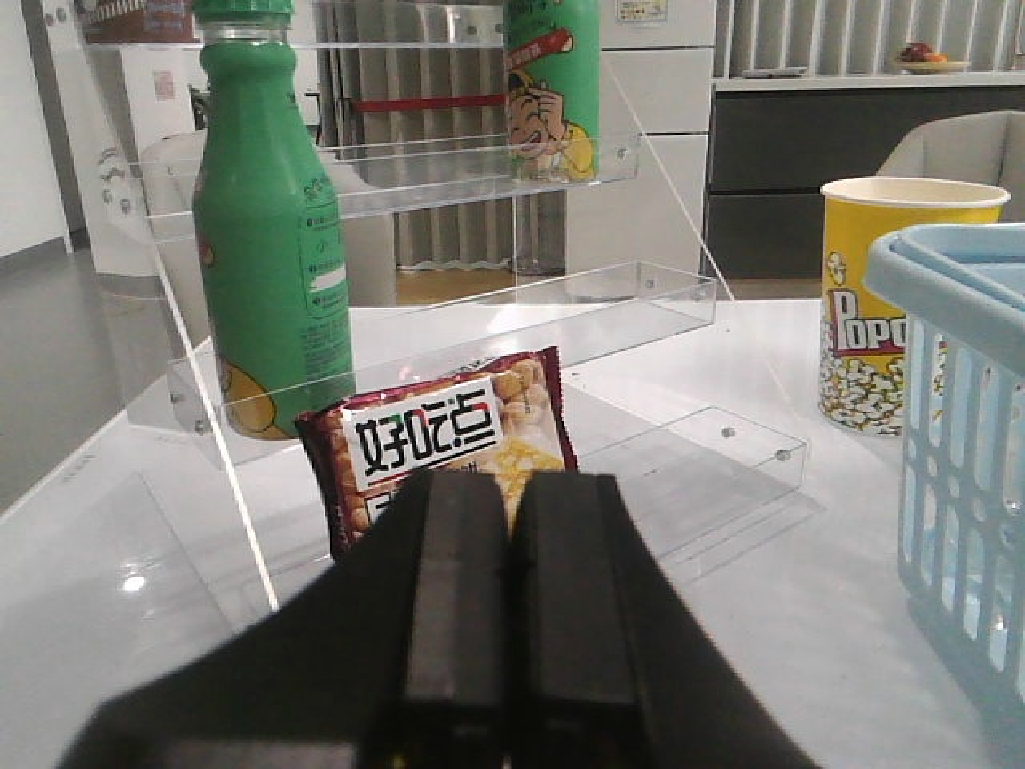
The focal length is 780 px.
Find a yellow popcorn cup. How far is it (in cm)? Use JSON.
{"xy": [862, 329], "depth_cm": 57.1}
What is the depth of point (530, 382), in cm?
40.6
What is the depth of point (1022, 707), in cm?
31.0
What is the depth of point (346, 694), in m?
0.067
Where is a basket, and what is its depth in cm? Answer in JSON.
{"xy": [955, 276], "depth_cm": 31.0}
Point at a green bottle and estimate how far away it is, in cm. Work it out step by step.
Location: (265, 204)
Edges: (196, 225), (336, 207)
Size in pixels = √((336 − 196)² + (225 − 207)²) = 141 px
Real size ≈ 6.2 cm
Depth = focal length × real size / size in pixels = 780 × 6.2 / 141 = 34.3 cm
